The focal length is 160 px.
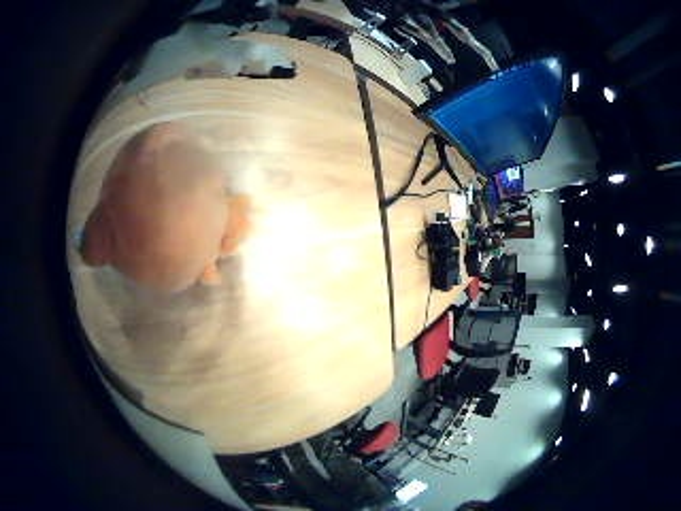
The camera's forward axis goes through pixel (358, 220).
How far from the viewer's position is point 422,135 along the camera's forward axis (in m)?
0.498

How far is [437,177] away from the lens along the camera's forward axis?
1.708 ft

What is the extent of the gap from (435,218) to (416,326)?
1.068 ft

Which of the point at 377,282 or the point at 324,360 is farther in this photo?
the point at 377,282

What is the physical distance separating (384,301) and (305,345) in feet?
0.450

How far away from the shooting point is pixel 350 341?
0.653 feet

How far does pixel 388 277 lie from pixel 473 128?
16.19 inches

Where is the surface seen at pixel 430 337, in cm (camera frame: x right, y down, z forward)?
(48.3, 67.6, 84.9)

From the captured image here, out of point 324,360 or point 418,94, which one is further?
point 418,94

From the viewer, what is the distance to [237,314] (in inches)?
4.87

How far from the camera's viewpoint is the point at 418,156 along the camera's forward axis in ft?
1.457

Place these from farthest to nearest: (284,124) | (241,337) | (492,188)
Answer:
(492,188) → (284,124) → (241,337)

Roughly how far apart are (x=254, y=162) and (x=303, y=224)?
0.089 meters

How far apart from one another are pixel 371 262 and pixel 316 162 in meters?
0.160

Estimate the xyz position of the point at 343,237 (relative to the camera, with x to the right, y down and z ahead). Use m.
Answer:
(-0.016, 0.007, 0.209)

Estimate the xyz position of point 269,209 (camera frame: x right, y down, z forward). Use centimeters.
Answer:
(-9.2, -2.4, 15.5)

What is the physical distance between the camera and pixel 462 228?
65.2 cm

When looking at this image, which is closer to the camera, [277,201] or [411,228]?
[277,201]

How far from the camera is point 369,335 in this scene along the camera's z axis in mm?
221

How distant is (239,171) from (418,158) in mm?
458

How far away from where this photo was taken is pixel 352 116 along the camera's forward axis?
0.782 feet

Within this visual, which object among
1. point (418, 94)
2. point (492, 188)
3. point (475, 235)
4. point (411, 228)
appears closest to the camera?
point (411, 228)

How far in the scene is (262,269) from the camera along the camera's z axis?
14.6cm
